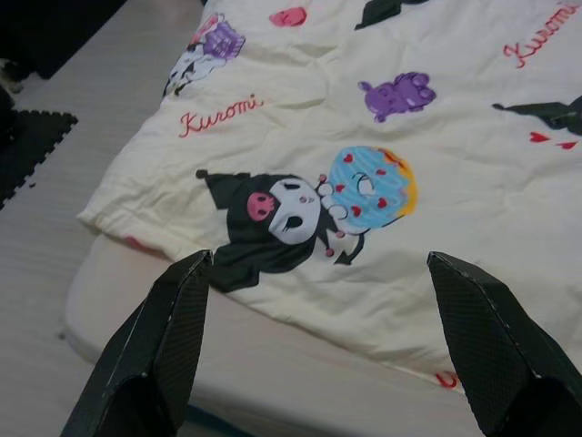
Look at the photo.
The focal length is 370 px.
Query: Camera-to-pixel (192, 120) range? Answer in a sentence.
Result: It's roughly 0.591 m from the lens.
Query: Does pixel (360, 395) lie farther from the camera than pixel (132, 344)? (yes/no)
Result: Yes
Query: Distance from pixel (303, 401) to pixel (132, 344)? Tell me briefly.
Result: About 0.365 m, straight-line.
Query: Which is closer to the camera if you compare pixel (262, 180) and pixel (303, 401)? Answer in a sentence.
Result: The closer one is pixel (303, 401).
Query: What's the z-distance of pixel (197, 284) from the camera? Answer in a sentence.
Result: Its depth is about 0.099 m.
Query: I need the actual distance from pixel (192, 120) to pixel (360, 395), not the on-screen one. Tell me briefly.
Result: Roughly 0.456 m in a straight line.
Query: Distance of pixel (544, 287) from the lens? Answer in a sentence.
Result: It's 0.351 m away.
